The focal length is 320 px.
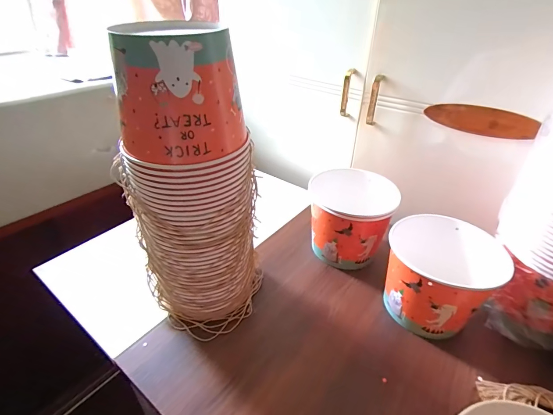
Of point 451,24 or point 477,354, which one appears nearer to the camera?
point 477,354

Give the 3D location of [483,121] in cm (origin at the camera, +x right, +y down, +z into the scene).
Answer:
(37.6, -15.6, 57.9)

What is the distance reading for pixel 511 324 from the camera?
0.503 metres

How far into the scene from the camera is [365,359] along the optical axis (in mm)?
473

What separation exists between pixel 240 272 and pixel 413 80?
53.4cm

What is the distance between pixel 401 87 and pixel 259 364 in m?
0.605

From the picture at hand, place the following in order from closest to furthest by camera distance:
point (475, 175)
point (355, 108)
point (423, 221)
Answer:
point (423, 221) → point (355, 108) → point (475, 175)

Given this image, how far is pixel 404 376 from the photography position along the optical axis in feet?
1.490

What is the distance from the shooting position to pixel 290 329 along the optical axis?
509mm

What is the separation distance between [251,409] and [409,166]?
0.723 meters

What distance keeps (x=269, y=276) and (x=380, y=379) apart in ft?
0.796

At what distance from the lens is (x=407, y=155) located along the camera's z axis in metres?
0.871

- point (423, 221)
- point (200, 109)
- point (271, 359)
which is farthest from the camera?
point (423, 221)

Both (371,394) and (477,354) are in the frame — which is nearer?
(371,394)

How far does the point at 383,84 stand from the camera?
645 mm

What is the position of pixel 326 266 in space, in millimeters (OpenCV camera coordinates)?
(98, 116, 631)

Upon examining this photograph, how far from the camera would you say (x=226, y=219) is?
1.428 feet

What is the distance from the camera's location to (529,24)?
1.827 ft

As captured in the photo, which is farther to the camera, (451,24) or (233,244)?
(451,24)

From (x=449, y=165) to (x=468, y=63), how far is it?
0.299 meters

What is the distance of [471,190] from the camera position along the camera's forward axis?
2.811 ft

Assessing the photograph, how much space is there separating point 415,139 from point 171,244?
2.305 ft

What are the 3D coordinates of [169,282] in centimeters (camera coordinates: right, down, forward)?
(-16.1, 11.3, 47.9)
